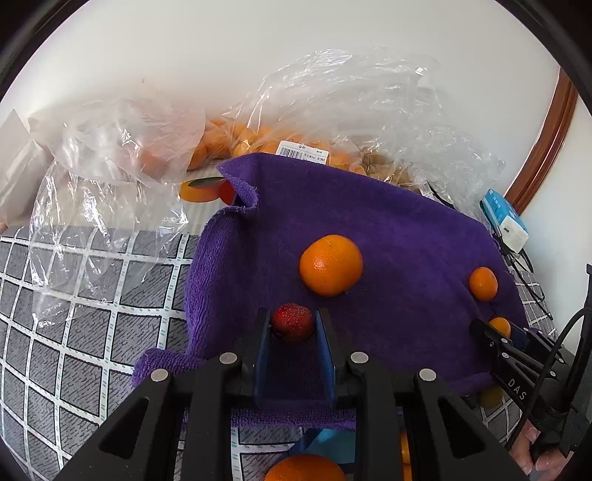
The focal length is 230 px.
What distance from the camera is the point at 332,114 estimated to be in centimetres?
24.8

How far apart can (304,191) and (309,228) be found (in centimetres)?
3.9

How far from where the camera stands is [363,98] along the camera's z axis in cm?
23.8

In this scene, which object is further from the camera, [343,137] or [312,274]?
[343,137]

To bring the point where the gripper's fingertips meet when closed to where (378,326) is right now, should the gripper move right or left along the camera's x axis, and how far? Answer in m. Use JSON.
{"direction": "right", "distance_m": 0.062}

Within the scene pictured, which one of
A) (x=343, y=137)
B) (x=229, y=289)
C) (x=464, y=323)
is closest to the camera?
(x=229, y=289)

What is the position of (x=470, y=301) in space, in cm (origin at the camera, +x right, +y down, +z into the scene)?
(18.6, 4.6, 18.1)

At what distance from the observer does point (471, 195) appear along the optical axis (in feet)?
1.037

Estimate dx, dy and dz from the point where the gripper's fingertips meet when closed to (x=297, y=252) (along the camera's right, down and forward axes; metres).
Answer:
(0.004, -0.039, 0.044)

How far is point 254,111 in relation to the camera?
0.738 ft

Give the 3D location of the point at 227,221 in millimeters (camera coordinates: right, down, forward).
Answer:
(-39, -22, 132)

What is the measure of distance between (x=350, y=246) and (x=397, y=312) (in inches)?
2.80

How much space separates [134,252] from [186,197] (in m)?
0.081

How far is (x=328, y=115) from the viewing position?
248mm

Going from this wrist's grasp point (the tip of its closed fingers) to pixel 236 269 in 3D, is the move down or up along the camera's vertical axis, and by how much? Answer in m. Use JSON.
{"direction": "up", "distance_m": 0.027}

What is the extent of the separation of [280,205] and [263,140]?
0.096 m

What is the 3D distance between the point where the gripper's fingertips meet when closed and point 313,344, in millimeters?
23

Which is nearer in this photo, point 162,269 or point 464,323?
point 162,269

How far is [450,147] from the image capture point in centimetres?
25.8

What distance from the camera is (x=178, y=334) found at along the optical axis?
0.116 metres

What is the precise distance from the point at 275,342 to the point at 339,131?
26.1 centimetres

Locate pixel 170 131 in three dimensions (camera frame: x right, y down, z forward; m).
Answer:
(-0.116, -0.120, 0.170)

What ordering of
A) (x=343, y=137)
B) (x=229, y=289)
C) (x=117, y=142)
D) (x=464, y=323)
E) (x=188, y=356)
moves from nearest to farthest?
(x=188, y=356), (x=229, y=289), (x=117, y=142), (x=464, y=323), (x=343, y=137)

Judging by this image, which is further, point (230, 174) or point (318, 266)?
point (230, 174)

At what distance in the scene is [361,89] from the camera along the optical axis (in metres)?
0.227

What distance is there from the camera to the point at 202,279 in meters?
0.109

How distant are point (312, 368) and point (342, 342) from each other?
0.046 metres
